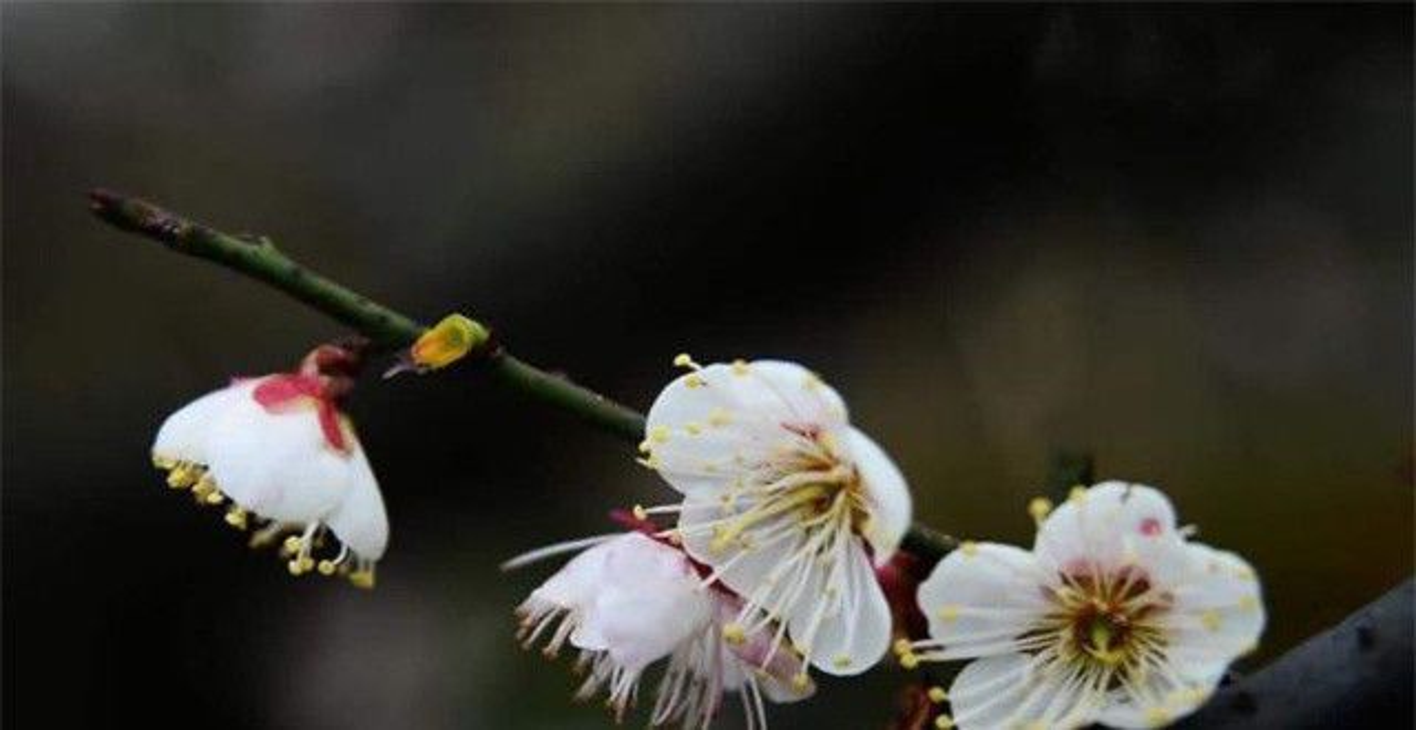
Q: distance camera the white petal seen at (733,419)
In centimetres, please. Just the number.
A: 21.7
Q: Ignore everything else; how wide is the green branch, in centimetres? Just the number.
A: 0.3
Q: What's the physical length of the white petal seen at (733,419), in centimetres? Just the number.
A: 1.4
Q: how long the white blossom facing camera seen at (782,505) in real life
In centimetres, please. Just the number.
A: 2.6
